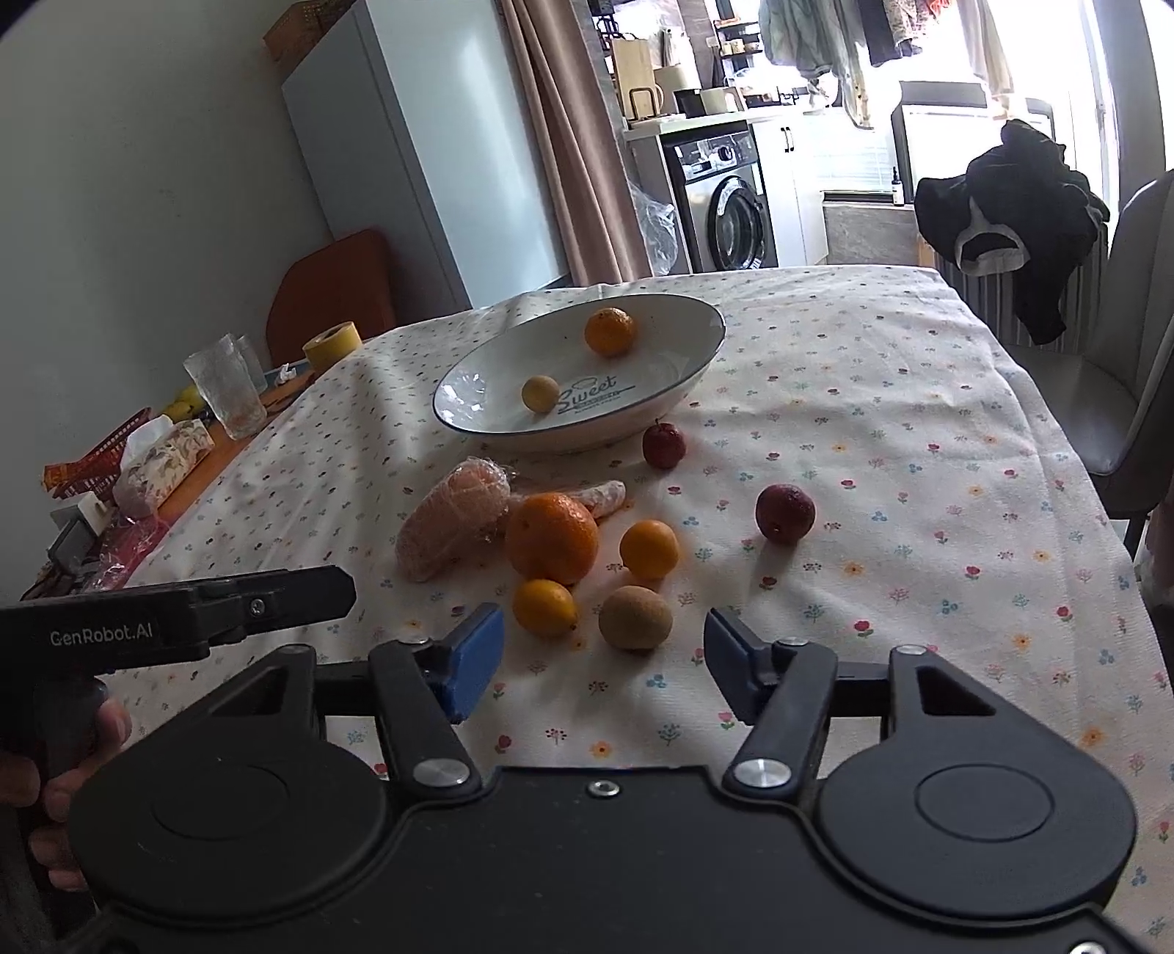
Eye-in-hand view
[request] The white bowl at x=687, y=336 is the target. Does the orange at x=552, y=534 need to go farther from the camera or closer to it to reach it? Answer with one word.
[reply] farther
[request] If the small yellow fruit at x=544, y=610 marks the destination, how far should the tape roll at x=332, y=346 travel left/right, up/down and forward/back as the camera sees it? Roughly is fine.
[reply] right by 0.33 m / down by 0.23 m / back by 0.42 m
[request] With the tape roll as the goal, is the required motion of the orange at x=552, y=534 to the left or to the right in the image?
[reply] left
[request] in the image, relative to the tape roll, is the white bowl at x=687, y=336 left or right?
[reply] right
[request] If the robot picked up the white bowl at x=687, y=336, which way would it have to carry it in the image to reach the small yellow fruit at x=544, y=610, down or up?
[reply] down
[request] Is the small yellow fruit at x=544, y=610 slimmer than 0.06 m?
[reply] yes
